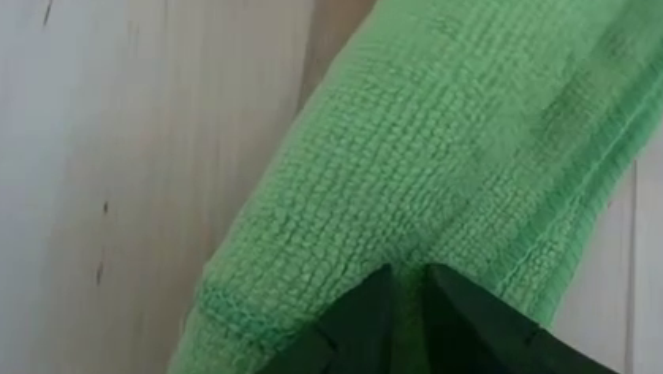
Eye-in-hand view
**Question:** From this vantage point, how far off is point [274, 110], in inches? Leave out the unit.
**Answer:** 4.1

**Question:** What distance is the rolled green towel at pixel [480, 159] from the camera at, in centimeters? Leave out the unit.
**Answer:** 10.0

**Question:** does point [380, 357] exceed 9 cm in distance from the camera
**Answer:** Nope.

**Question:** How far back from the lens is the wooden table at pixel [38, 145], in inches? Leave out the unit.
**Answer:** 3.7

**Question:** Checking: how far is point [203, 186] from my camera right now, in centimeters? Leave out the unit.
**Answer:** 9.9

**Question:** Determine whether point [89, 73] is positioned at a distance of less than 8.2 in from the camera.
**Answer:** Yep.

